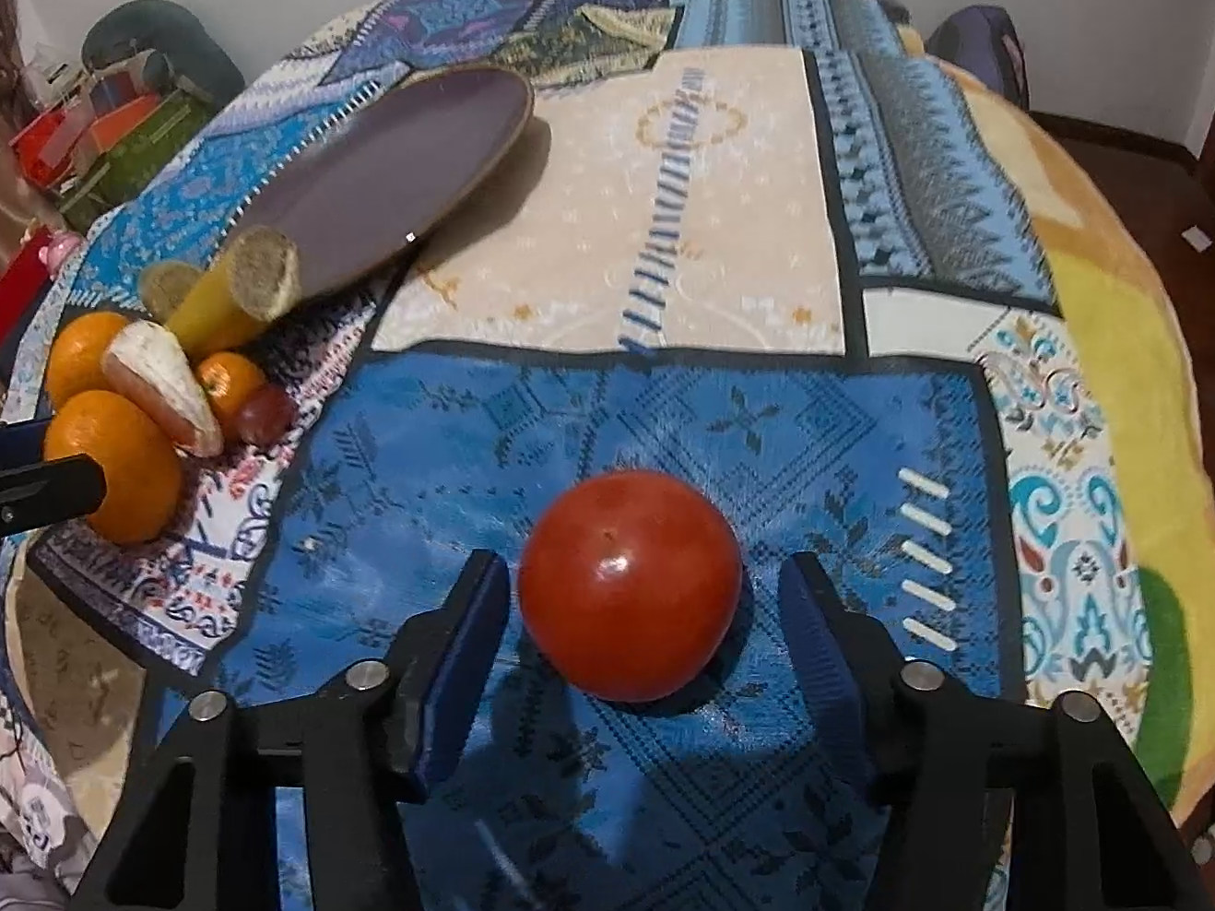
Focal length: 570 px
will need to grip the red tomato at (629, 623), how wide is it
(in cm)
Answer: Somewhere near 4.6 cm.
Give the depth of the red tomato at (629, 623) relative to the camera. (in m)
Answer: It's 0.100 m away.
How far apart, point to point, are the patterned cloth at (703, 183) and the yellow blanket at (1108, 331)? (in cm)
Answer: Approximately 17.5 cm.
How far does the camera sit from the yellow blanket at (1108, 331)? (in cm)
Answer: The depth is 16.2 cm.
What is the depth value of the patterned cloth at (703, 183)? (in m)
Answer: Somewhere near 0.217 m.
